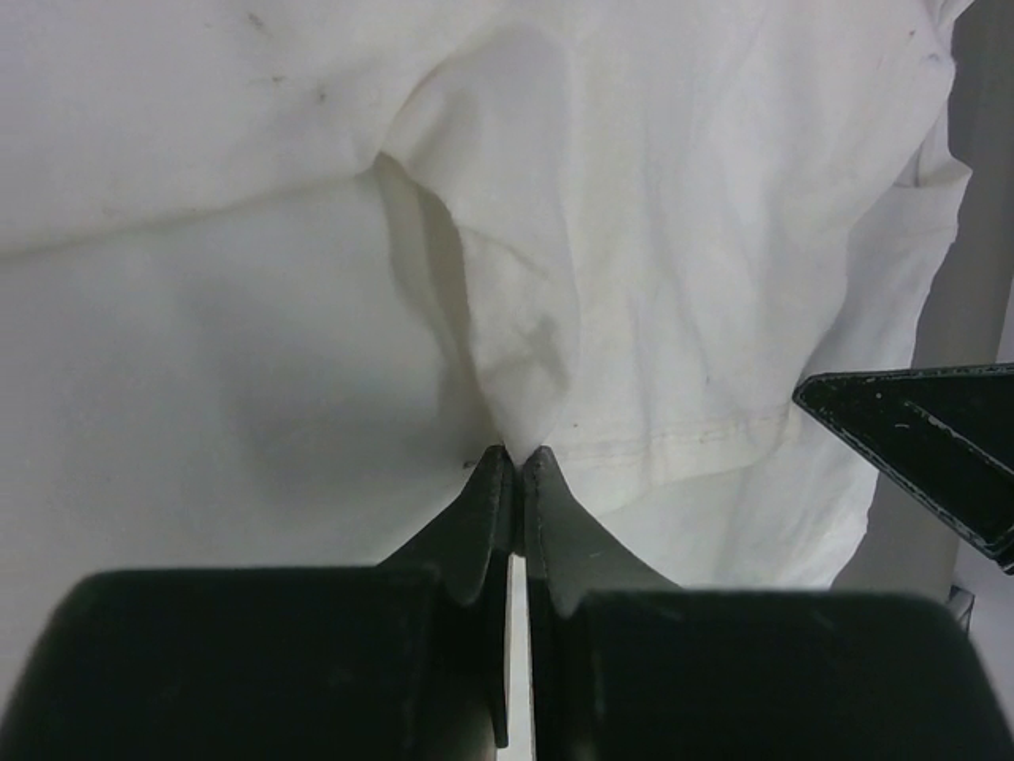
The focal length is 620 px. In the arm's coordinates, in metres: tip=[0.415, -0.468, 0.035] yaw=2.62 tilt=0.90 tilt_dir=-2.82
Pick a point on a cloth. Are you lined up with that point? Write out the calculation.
Cloth: pixel (539, 357)
Spot straight below the gripper: (502, 453)
Error right in the image ~ 0.007 m
Error up in the image ~ 0.024 m
Image right, in the arm's axes = (cos(yaw), sin(yaw)) = (cos(2.62), sin(2.62)) = (-0.867, 0.498)
Image up, in the arm's axes = (-sin(yaw), cos(yaw)) = (-0.498, -0.867)
Move = error right * image right + error up * image up = 0.007 * (-0.867, 0.498) + 0.024 * (-0.498, -0.867) = (-0.018, -0.017) m
New position = tip + move = (0.415, -0.468) + (-0.018, -0.017) = (0.397, -0.485) m
Distance to move = sqrt((-0.018)**2 + (-0.017)**2) = 0.025 m
Lined up (within 0.02 m)? 0.025 >= 0.02, so no
